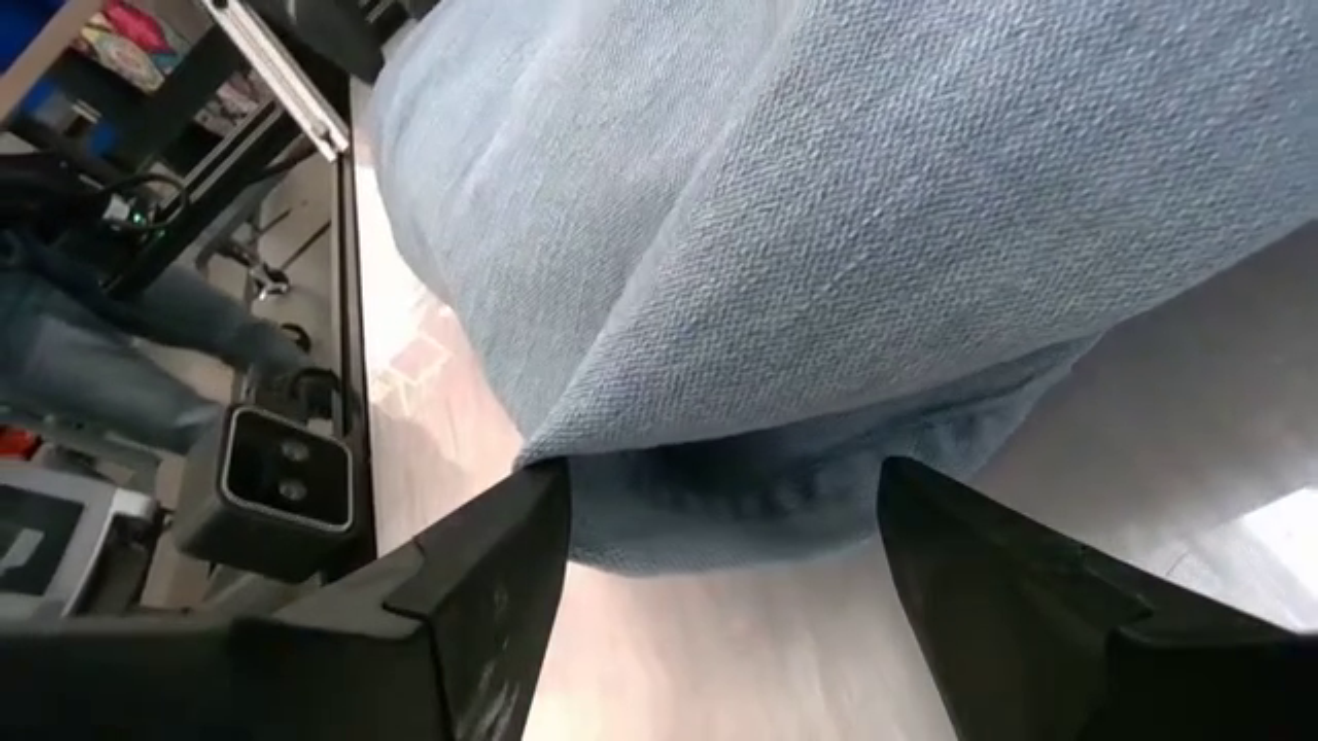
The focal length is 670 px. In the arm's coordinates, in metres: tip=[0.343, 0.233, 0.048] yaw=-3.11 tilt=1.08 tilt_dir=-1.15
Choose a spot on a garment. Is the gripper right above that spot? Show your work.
Garment: at (785, 219)
Spot straight below the gripper: (728, 488)
Offset right in the picture: about 0.030 m
Offset up in the picture: about 0.012 m
Picture right, in the arm's axes = (cos(yaw), sin(yaw)) = (cos(-3.11), sin(-3.11)) = (-1.000, -0.032)
Picture up, in the arm's axes = (-sin(yaw), cos(yaw)) = (0.032, -1.000)
Move = offset right * picture right + offset up * picture up = 0.030 * (-1.000, -0.032) + 0.012 * (0.032, -1.000) = (-0.030, -0.013) m
Target = tip + move = (0.343, 0.233) + (-0.030, -0.013) = (0.313, 0.220) m
Distance to move = sqrt((-0.030)^2 + (-0.013)^2) = 0.033 m
Lined up (within 0.02 m)? 0.033 >= 0.02, so no
